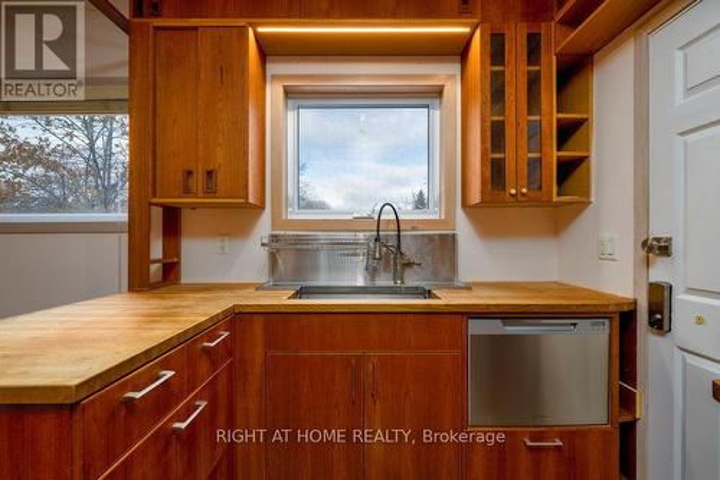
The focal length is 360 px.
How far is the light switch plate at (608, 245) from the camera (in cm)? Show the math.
Edges: (608, 233), (608, 260)
Physical span ≈ 12.7 cm
Span in the image = 260 - 233 = 27 px
Distance from the camera = focal length · physical span / span in the image = 360 · 12.7 / 27 = 169.3 cm
